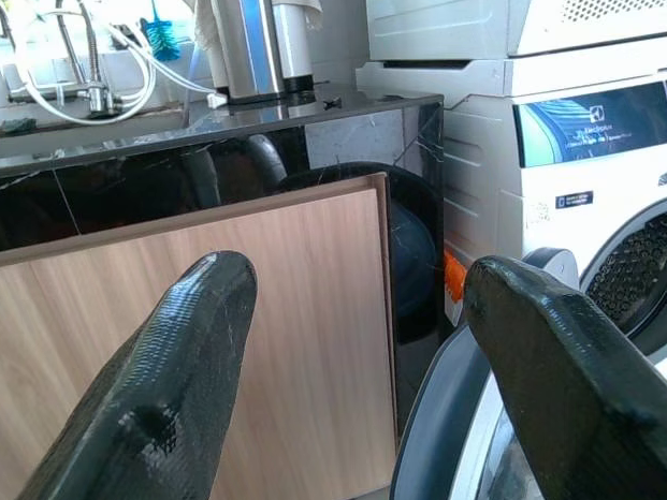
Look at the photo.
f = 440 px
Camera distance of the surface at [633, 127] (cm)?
56cm.
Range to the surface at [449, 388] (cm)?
35cm.
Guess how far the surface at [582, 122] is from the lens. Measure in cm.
54cm.
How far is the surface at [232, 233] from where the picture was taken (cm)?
59cm.
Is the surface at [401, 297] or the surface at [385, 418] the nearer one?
The surface at [401, 297].
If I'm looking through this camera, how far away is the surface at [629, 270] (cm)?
77cm.
